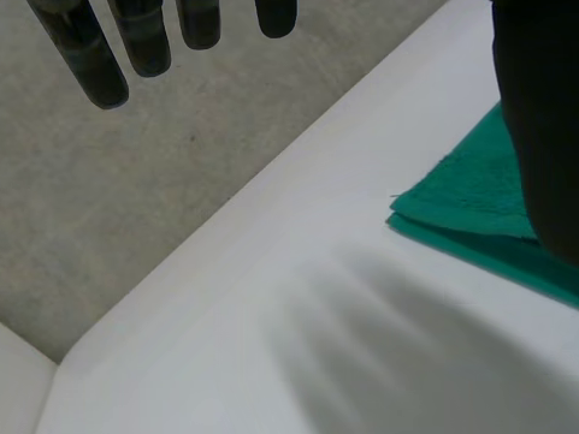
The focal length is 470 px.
Q1. Camera distance of point (135, 112)?
(a) 63 centimetres
(b) 113 centimetres
A1. a

Q2. Depth-wise, how much farther is point (12, 314) than point (300, 212)?
(a) 11 centimetres
(b) 7 centimetres
(c) 16 centimetres
(d) 5 centimetres
A2. a

Q3. Point (10, 173) — depth?
(a) 61 centimetres
(b) 30 centimetres
A3. a

Q4. Does the gap between the lens and point (356, 97) exceed 200 centimetres?
(a) Yes
(b) No
A4. b

Q5. Any idea how far point (385, 81) is from point (135, 112)?
(a) 74 centimetres
(b) 16 centimetres
(c) 161 centimetres
(d) 34 centimetres
A5. d

Q6. Distance from point (10, 173) to point (300, 212)?
(a) 24 centimetres
(b) 15 centimetres
(c) 38 centimetres
A6. c

Q7. What's the distance to point (385, 81) from the camera position?
(a) 14 centimetres
(b) 29 centimetres
(c) 63 centimetres
(d) 6 centimetres
A7. c

